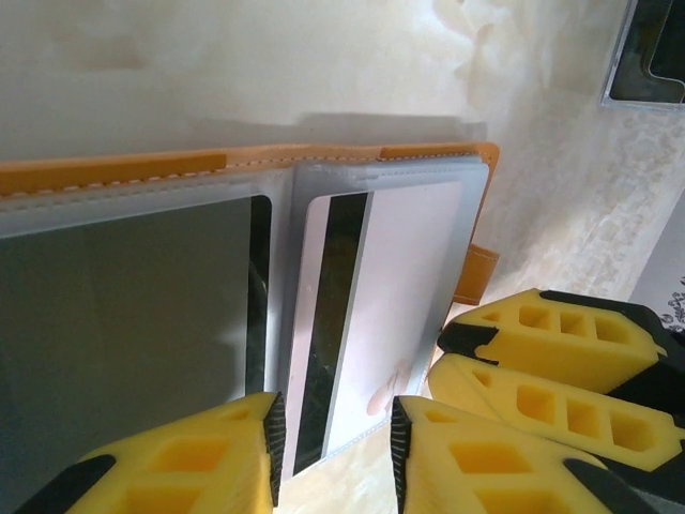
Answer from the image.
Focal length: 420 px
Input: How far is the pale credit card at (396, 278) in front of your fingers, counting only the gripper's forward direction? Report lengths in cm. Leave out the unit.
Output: 3.2
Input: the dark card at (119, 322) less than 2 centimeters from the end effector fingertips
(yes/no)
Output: No.
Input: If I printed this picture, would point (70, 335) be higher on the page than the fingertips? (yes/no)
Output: Yes.
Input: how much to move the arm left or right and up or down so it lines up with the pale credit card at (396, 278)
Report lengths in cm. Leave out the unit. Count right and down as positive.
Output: 1.6, -1.7
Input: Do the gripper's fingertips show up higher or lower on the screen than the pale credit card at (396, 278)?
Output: Lower.
